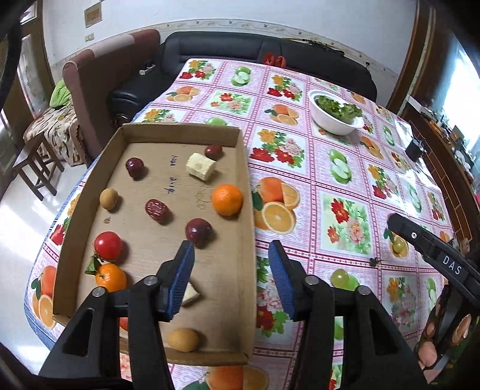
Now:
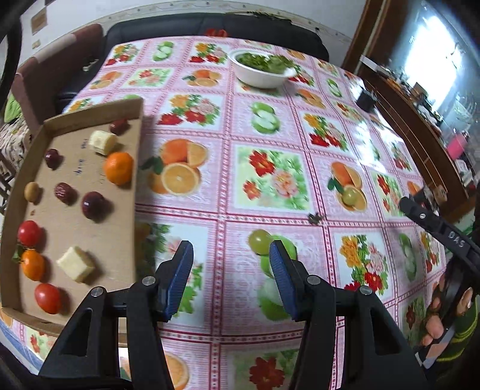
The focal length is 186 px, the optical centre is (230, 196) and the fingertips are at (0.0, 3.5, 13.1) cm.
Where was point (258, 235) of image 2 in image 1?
[339, 273]
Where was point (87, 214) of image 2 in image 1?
[193, 241]
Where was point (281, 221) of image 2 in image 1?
[352, 262]
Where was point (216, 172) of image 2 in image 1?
[307, 216]
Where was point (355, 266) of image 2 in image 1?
[394, 302]
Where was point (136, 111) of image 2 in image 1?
[234, 141]
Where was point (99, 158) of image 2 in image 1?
[195, 181]
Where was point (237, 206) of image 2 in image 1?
[323, 247]
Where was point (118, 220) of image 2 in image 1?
[223, 249]
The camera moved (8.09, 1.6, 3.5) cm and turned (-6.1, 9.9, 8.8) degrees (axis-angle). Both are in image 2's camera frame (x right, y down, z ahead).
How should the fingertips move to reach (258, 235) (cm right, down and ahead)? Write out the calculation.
In image 1: (339, 273)
Lens distortion: too large to triangulate
Depth by eye ≈ 18.2 cm
Right of the camera = (x − centre x) × depth / focal length = (258 − 230) × 18.2 / 186 = 2.7 cm
Down from the camera = (y − centre y) × depth / focal length = (235 − 196) × 18.2 / 186 = 3.8 cm
Offset = (right, down, depth) − fingertips = (2.7, 3.8, 18.2) − (0.0, 3.5, 13.1) = (2.7, 0.3, 5.1) cm
Between the fingers? no
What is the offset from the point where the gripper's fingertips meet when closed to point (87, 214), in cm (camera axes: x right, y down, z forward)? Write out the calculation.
In image 1: (193, 241)
Lens distortion: too large to triangulate
Depth by eye ≈ 14.5 cm
Right of the camera ≈ -14.5 cm
Down from the camera ≈ 1.8 cm
Offset = (right, down, depth) − fingertips = (-14.5, 1.8, 14.5) − (0.0, 3.5, 13.1) = (-14.5, -1.7, 1.4) cm
Between the fingers? no
